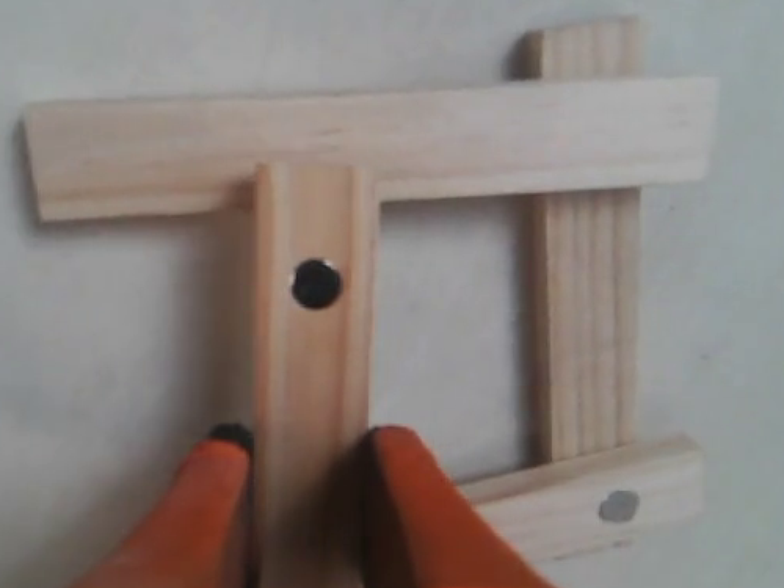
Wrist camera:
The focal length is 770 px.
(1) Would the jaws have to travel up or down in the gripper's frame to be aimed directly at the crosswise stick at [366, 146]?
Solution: Up
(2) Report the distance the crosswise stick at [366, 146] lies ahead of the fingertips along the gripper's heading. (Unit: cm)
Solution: 2.0 centimeters
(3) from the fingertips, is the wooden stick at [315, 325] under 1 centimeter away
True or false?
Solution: False
